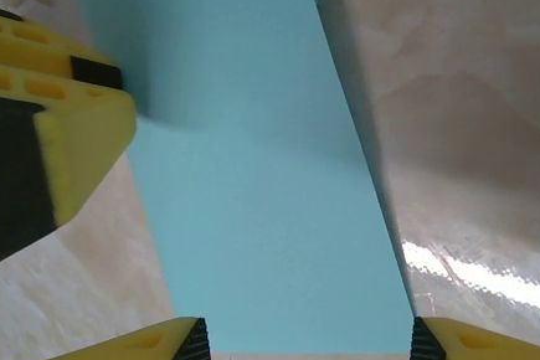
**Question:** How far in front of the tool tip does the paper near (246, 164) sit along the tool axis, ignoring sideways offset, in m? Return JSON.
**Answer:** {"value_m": 0.069}

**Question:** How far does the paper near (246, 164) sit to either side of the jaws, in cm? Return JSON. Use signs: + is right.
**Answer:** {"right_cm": -2.0}

